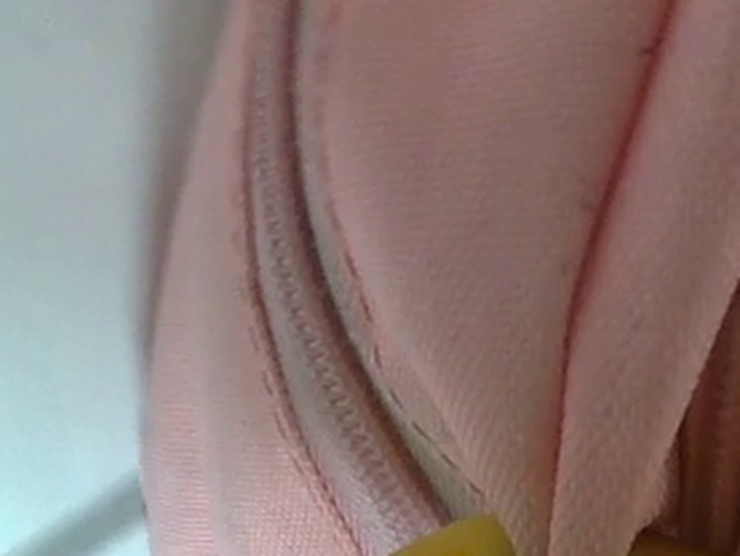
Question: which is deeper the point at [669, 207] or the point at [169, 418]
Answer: The point at [169, 418] sits farther back.

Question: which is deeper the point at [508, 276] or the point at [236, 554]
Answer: The point at [236, 554] sits farther back.

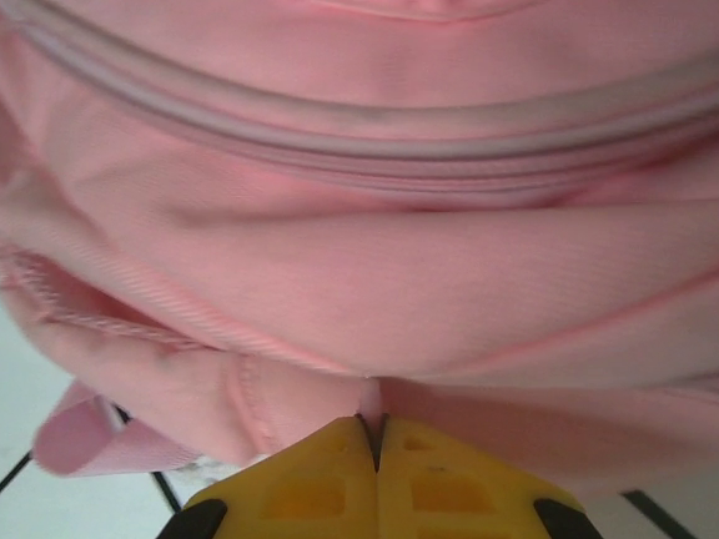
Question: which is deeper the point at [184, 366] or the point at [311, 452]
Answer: The point at [184, 366] sits farther back.

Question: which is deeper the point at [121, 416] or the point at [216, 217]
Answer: The point at [121, 416] sits farther back.

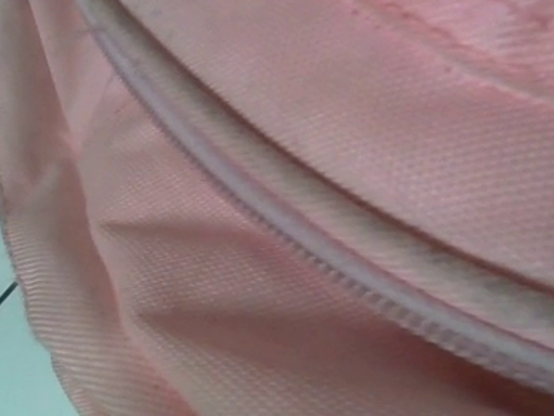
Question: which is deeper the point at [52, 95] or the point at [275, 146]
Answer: The point at [52, 95] sits farther back.

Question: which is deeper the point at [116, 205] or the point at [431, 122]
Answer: The point at [116, 205] sits farther back.

